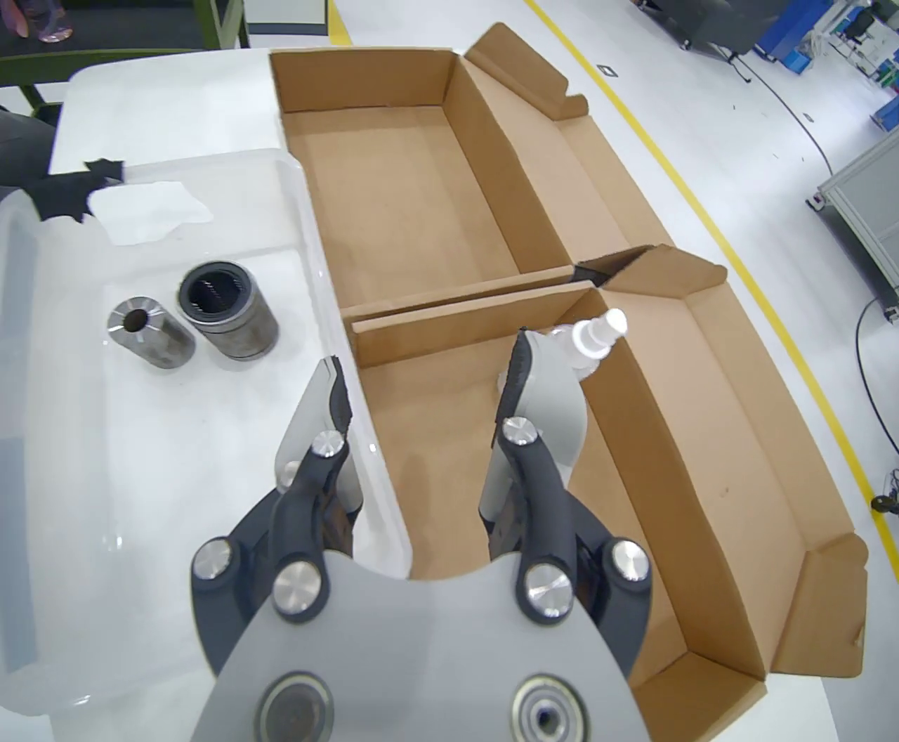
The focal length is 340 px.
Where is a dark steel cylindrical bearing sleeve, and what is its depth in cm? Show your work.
Pixel: (220, 297)
Edge pixels: (198, 266), (259, 356)
Size in the image = sqrt((259 - 198)^2 + (356 - 266)^2) = 109 px
True size: about 7.9 cm
Depth = focal length * true size / size in the image = 340 * 7.9 / 109 = 24.6 cm
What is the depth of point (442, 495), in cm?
26.9
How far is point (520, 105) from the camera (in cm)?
43.2
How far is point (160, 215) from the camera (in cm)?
24.8
